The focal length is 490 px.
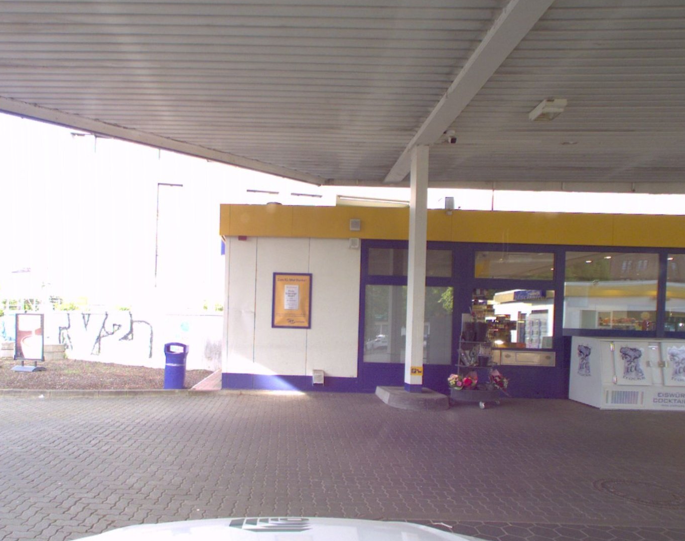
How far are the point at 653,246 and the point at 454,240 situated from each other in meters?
3.71

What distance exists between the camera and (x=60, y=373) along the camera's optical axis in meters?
11.3

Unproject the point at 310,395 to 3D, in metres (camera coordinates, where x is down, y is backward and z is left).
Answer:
(2.28, -8.92, 0.61)

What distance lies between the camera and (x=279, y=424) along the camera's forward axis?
6.69m

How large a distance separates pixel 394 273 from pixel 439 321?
49.5 inches

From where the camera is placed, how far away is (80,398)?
8.38 metres

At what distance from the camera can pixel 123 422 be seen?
6451 mm

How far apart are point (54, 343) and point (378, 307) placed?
1438cm

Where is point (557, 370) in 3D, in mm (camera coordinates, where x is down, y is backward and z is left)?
(1909, -9858, -3985)

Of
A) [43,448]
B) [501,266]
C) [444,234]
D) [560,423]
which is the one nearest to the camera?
[43,448]

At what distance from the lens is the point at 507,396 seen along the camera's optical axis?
9.56 m

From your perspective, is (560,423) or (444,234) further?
(444,234)

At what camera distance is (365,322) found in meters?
9.53

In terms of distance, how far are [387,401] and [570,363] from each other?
3.80m

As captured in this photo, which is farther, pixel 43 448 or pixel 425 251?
pixel 425 251

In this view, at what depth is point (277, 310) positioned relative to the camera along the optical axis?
30.3ft

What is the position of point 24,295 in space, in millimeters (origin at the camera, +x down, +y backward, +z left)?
(835, -16911, 12116)

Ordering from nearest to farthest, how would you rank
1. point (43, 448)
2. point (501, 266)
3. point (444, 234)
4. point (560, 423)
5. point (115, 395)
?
point (43, 448)
point (560, 423)
point (115, 395)
point (444, 234)
point (501, 266)

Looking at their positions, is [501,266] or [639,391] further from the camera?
[501,266]

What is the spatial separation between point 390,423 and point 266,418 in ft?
5.88

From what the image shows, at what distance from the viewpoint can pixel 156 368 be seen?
14266 millimetres

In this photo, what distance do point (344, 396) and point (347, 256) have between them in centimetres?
263

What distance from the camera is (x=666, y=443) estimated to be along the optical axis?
6.73 metres
